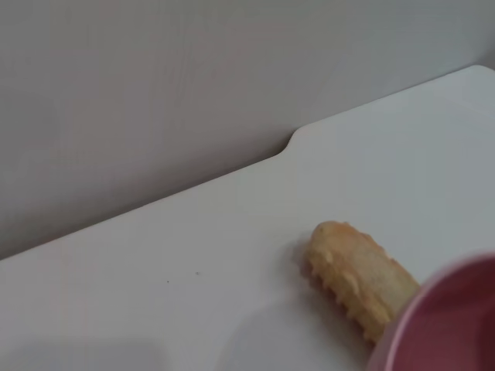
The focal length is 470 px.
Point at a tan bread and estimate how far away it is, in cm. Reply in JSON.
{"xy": [372, 285], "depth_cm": 34.0}
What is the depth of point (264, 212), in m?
0.42
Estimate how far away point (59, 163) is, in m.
0.35
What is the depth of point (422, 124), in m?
0.56
